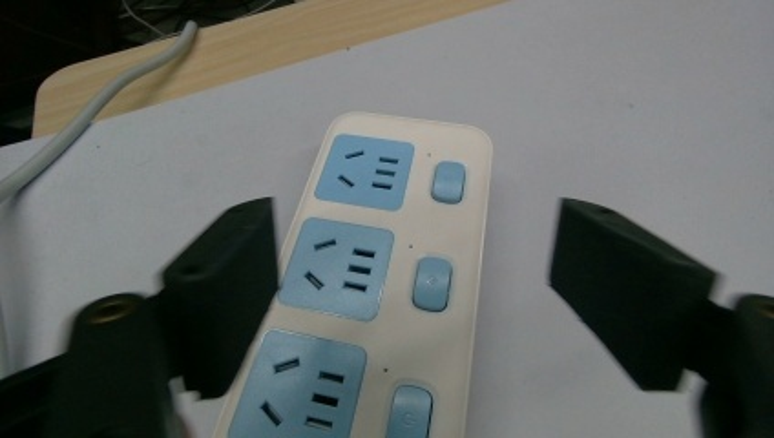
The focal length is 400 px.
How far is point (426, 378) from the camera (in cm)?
11.7
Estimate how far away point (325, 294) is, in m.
0.131
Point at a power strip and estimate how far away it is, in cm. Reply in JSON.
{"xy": [378, 281], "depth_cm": 13.2}
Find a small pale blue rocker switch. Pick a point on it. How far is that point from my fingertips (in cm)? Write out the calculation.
Where the fingertips would meet: at (421, 245), depth ≈ 11.4 cm
Small pale blue rocker switch: at (433, 281), depth ≈ 13.1 cm
Forward = object depth - fingertip depth = 13.1 - 11.4 = 1.7 cm
Right of the fingertips ≈ 0.6 cm
Down from the fingertips ≈ 1.3 cm
Distance = √(forward² + right² + down²) = √(1.7² + 0.6² + 1.3²) = 2.2 cm
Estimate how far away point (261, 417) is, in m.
0.113
